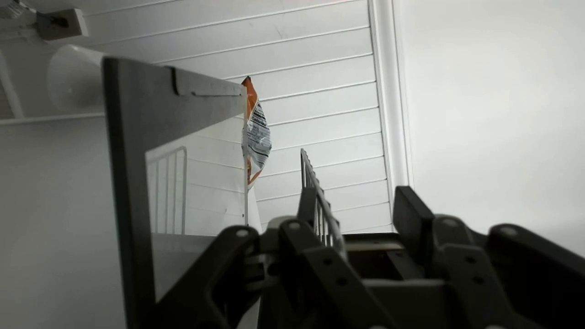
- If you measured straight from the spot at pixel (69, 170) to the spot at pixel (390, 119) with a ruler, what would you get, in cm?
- 104.2 cm
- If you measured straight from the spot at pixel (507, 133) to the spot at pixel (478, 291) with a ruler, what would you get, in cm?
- 123.9 cm
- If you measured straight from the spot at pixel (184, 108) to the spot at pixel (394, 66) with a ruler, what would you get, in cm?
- 102.6 cm
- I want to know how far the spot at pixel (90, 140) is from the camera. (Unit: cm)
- 16.3 cm
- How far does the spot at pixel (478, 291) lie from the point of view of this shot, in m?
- 0.083 m
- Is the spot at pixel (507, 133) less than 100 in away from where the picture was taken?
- yes
